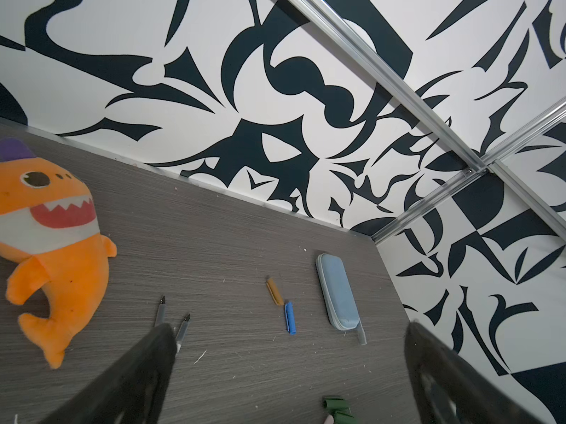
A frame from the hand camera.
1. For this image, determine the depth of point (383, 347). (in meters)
0.623 meters.
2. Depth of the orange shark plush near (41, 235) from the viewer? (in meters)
0.271 meters.
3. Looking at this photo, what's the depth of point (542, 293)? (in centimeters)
59.3 centimeters.
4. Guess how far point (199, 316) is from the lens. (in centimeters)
40.3 centimeters.
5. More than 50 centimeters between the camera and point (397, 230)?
Yes.
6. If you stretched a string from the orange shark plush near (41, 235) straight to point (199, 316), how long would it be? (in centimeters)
23.3 centimeters.
